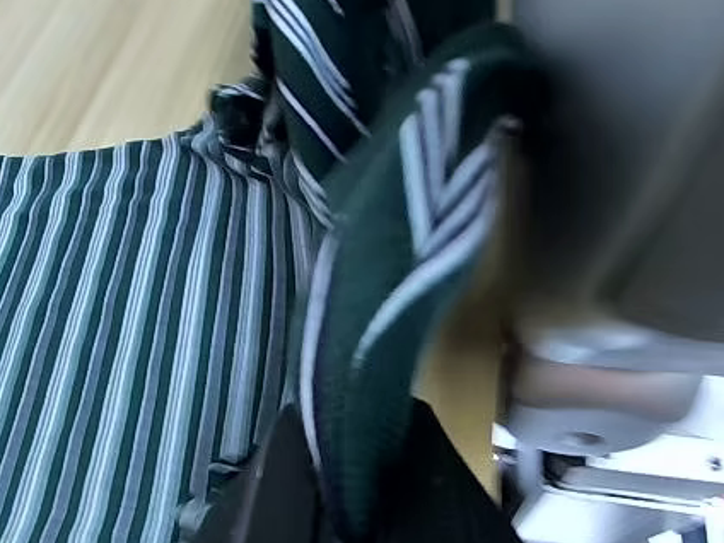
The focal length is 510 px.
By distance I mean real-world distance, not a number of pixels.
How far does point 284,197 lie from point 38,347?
0.167 m

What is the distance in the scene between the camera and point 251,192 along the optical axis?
33.5cm

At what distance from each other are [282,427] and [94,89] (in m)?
0.436

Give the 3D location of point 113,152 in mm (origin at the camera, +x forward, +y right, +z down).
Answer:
(374, -175, -82)

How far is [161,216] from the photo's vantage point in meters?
0.333

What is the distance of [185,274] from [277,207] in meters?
0.069

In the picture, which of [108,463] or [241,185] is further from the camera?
[241,185]

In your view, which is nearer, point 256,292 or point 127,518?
point 127,518

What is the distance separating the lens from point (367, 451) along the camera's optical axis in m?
0.061

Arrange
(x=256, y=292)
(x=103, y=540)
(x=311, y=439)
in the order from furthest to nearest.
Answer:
(x=256, y=292) → (x=103, y=540) → (x=311, y=439)

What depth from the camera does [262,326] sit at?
27.4 centimetres

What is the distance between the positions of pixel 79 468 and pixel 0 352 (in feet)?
0.314

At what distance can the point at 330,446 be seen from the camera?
5.9cm

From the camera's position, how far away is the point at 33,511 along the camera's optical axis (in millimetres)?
227

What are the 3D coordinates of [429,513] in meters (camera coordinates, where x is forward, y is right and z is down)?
(0.057, 0.008, 0.028)

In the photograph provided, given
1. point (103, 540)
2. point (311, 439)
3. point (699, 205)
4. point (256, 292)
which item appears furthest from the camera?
point (256, 292)

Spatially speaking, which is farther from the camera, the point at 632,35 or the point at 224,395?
the point at 224,395

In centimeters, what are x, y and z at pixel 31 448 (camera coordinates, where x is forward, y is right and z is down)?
(24.6, -16.8, 8.9)

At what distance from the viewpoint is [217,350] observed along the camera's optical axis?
0.268 m

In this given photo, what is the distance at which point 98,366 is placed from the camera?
0.887 ft

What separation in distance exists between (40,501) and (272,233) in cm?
18.6

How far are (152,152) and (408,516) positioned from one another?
36.3cm

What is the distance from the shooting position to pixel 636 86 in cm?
8.7
